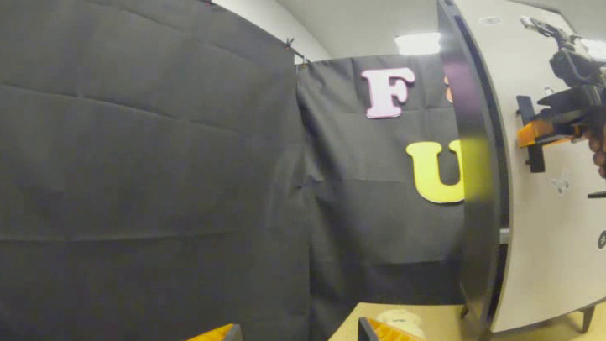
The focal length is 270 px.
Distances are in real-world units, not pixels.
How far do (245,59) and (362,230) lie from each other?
995 mm

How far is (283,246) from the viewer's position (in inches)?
41.07

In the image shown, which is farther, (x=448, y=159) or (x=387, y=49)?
(x=387, y=49)

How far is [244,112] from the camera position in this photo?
102.3 cm

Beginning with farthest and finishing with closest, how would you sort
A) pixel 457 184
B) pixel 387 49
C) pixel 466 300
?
1. pixel 387 49
2. pixel 457 184
3. pixel 466 300

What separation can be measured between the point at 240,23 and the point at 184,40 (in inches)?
16.73

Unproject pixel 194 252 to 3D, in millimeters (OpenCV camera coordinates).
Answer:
(-320, 272, 710)

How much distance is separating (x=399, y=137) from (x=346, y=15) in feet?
6.949

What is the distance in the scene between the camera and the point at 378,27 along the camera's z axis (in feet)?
8.560

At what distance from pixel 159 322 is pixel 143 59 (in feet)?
2.874

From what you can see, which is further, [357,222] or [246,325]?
[357,222]

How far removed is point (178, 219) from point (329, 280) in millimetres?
744

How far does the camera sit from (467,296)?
56.1 centimetres

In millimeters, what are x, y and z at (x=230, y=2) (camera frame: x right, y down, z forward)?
(-505, -1394, 1542)

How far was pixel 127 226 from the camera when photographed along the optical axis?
55.1 centimetres

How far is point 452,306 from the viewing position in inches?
28.72

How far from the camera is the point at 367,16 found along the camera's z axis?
2.436 meters

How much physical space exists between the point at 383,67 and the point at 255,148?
0.939 metres

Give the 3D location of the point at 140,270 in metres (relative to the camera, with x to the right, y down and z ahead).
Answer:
(-0.415, 0.285, 0.551)

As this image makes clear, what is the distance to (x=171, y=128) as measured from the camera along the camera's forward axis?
722 millimetres

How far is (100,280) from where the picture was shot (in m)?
0.448

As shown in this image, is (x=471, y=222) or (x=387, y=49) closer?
(x=471, y=222)

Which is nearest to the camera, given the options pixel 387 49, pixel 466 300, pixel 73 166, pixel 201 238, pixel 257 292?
pixel 73 166
